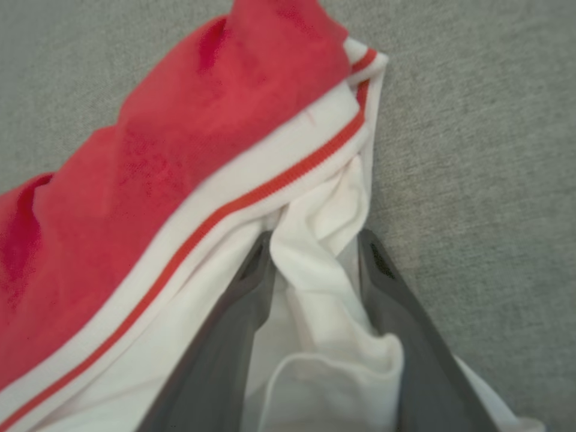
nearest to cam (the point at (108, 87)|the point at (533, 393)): The point at (533, 393)
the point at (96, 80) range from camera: 13.8 cm
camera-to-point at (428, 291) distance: 8.5 cm
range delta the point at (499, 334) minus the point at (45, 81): -7.3 cm
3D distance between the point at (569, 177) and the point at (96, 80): 18.6 cm
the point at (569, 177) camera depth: 7.6 cm
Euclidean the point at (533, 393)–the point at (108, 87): 19.3 cm
